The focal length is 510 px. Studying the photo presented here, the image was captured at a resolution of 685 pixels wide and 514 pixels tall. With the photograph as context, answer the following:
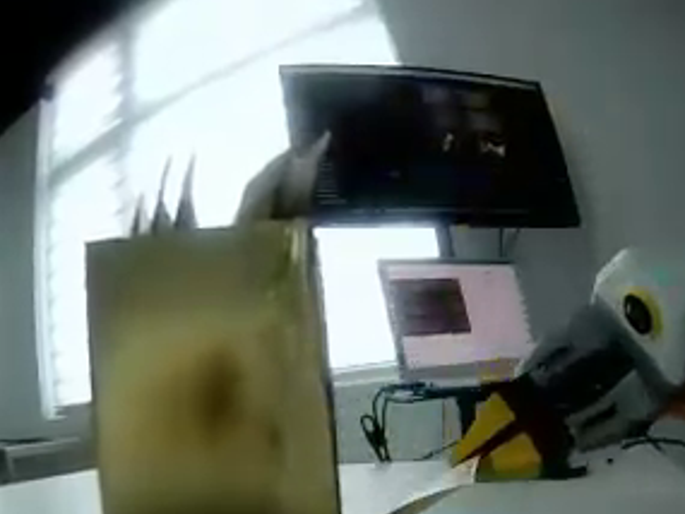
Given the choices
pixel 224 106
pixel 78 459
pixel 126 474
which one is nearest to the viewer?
pixel 126 474

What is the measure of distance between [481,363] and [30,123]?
264.9 cm

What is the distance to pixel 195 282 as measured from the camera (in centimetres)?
7.4

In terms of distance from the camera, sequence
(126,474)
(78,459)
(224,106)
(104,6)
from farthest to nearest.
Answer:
(104,6) > (224,106) > (78,459) > (126,474)

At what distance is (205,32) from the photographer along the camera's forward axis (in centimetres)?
194.6

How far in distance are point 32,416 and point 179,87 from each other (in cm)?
165.9

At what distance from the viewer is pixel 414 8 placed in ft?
5.046

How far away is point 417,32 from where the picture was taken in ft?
4.979

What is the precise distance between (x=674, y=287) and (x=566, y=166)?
0.993 meters

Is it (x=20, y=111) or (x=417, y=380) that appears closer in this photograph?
(x=417, y=380)

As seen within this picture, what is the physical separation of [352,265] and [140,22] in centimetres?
169.1

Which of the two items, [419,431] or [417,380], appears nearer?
[417,380]

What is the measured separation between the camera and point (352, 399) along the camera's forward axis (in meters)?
1.341

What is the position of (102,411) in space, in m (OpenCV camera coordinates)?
(-0.036, 0.022, 0.068)

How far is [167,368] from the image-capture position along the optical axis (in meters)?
0.070

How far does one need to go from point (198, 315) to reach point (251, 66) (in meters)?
1.896

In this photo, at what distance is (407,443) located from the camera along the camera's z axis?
1.231 m

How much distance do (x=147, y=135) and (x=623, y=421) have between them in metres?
2.055

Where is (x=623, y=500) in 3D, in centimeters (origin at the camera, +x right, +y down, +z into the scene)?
(28.5, 20.9, 40.0)

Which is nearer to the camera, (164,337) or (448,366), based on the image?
(164,337)

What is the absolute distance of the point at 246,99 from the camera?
1.769 metres

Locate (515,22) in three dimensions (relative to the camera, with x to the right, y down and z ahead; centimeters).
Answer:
(53.4, -73.5, 137.1)

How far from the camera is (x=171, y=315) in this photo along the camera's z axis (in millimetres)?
72
